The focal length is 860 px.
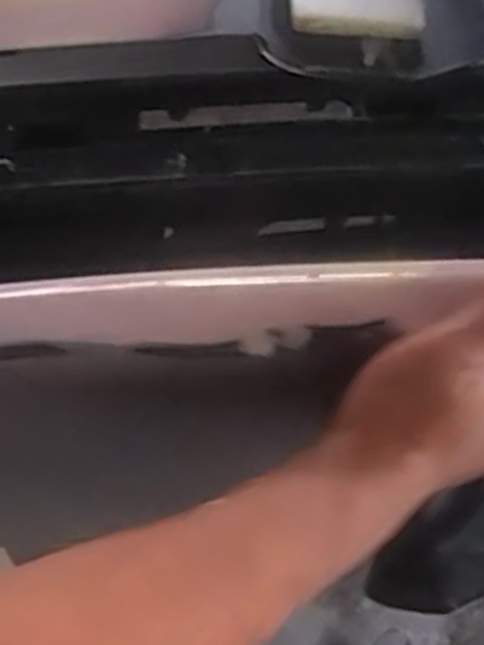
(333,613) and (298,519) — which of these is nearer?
(298,519)

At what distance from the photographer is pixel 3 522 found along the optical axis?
18.60 inches

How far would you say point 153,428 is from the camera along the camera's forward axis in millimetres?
422

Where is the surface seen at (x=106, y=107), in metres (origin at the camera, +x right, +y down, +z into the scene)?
(-0.081, -0.129, 0.508)

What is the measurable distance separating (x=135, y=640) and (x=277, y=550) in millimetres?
64

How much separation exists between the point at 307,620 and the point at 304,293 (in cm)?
93.9

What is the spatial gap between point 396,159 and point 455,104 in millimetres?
77

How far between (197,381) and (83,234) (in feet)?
0.403

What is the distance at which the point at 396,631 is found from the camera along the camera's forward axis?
122.2cm

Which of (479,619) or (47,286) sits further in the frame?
(479,619)

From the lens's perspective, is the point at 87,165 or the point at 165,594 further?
the point at 87,165

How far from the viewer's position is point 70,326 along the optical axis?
379 mm

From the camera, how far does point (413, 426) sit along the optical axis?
34.6cm

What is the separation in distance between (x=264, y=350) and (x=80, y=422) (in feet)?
0.337

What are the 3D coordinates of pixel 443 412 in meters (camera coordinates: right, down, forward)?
(0.078, 0.035, 0.344)

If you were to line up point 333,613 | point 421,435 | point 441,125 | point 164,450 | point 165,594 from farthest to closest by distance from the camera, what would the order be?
point 333,613, point 441,125, point 164,450, point 421,435, point 165,594

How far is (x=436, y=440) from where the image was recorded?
348mm

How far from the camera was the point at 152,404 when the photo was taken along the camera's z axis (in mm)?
408

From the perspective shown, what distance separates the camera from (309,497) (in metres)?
0.343

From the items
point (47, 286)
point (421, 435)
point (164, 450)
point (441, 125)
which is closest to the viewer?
point (421, 435)

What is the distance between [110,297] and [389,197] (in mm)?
165

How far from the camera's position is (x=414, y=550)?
45.7cm

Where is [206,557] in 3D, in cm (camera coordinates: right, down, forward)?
(-1.3, 8.7, 32.4)
